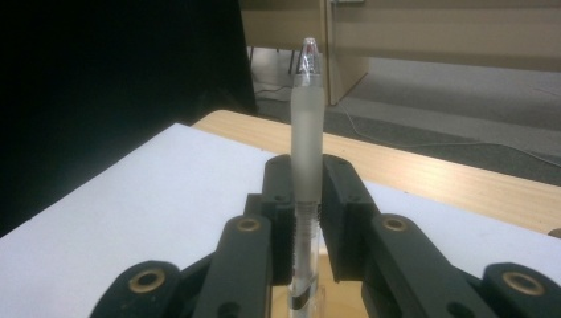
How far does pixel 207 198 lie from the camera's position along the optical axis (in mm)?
352

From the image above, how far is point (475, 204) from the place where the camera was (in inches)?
12.37

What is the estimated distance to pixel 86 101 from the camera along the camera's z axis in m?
0.73

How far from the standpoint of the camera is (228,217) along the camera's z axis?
0.32 metres

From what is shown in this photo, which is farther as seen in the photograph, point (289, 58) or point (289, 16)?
point (289, 58)

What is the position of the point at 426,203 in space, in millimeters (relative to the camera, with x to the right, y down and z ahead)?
(153, 46, 300)

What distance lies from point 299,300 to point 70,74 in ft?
2.72

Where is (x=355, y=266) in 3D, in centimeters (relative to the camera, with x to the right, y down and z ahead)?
(2.0, 2.8, 7.6)

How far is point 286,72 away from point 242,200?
6.717ft

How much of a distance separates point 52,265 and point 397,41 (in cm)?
150.8

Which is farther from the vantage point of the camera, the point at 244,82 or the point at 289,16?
the point at 289,16

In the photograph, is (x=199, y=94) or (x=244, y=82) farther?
(x=244, y=82)

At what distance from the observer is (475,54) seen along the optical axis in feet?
4.19

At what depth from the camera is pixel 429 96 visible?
69.08 inches

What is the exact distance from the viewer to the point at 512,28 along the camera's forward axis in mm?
1159

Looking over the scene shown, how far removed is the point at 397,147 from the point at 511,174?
46.8 cm

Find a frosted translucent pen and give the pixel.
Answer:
(307, 133)

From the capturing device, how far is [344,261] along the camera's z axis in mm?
75
